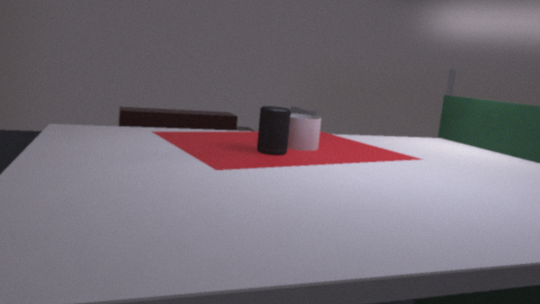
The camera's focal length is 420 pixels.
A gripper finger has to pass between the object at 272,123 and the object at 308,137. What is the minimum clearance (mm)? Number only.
48
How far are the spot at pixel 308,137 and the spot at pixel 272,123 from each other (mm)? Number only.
149
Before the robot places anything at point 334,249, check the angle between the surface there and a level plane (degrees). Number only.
0
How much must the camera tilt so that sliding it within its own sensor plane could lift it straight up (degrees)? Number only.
11
